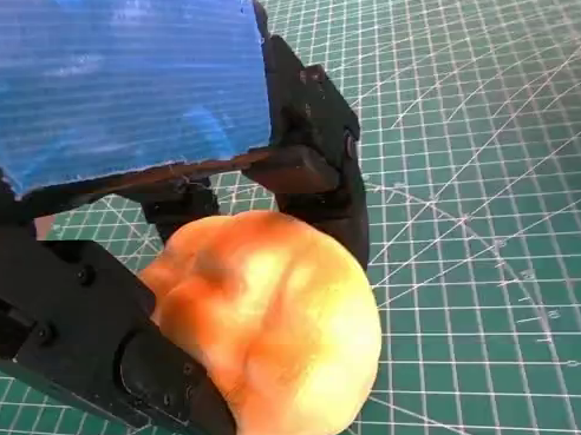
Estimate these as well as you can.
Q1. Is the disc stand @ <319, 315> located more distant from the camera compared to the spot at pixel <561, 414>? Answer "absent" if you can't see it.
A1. absent

Q2. What's the camera depth reading for the spot at pixel <204, 263>? (Unit: centimetres) Just the number.
A2. 12

Q3. Distance between the mat @ <504, 125> and the spot at pixel <165, 434> please
(Unit: centimetres) Just the number. Answer "absent" if you can't see it.
A3. 19

Q4. Check whether the camera can see a bun.
A4. yes

Q5. Checking: how far is the spot at pixel <207, 250> from my camera right now? (Unit: centimetres) Just the number.
A5. 12

